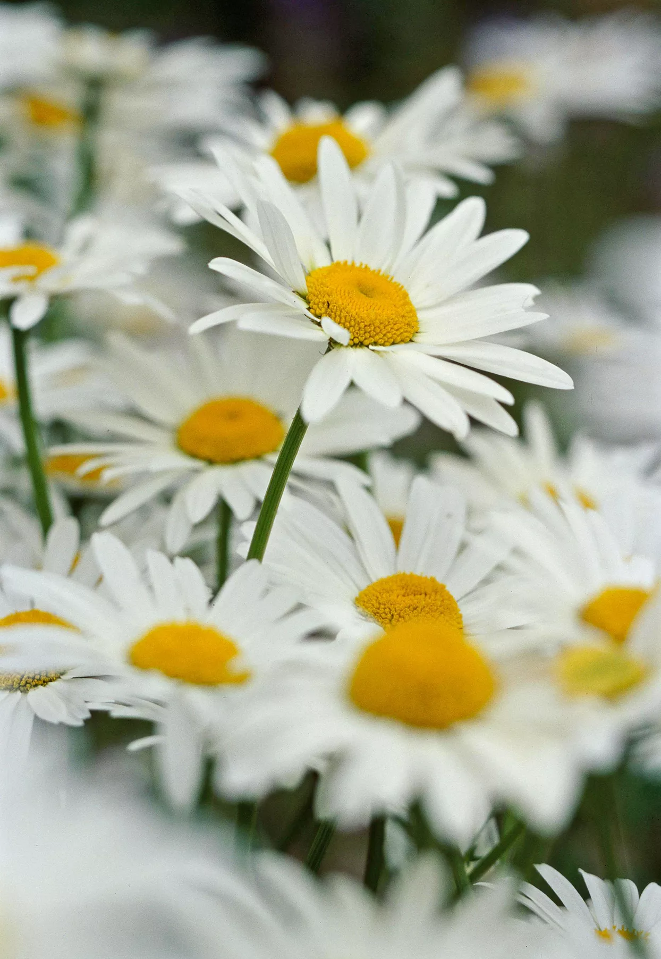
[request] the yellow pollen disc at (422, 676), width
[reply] It measures about 1.8 cm.
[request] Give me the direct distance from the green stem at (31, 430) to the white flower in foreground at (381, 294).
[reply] roughly 7.3 cm
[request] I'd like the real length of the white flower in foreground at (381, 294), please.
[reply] close to 6.9 cm
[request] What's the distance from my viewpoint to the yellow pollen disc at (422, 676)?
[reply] It's roughly 20.0 cm from the lens.
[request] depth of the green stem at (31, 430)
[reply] Approximately 29.0 cm.
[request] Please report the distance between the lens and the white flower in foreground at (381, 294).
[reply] Estimated at 26.0 cm.
